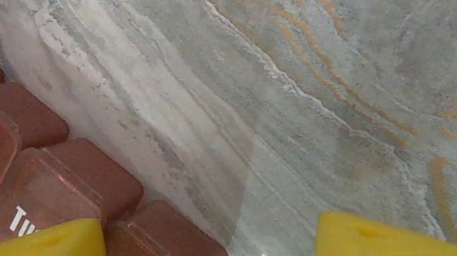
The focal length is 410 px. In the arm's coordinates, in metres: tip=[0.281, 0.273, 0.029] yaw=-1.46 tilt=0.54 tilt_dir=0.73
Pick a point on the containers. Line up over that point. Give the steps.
Containers: at (24, 183)
Going straight down, the gripper lands at: (228, 213)
Gap right in the image ≈ -0.045 m
Gap up in the image ≈ 0.010 m
Image right, in the arm's axes = (cos(yaw), sin(yaw)) = (cos(-1.46), sin(-1.46)) = (0.111, -0.994)
Image up, in the arm's axes = (-sin(yaw), cos(yaw)) = (0.994, 0.111)
Move = gap right * image right + gap up * image up = -0.045 * (0.111, -0.994) + 0.010 * (0.994, 0.111) = (0.005, 0.046) m
New position = tip + move = (0.281, 0.273) + (0.005, 0.046) = (0.286, 0.319) m
Distance to move = sqrt(0.005^2 + 0.046^2) = 0.046 m
Lined up already (within 0.02 m)? 0.046 >= 0.02, so no
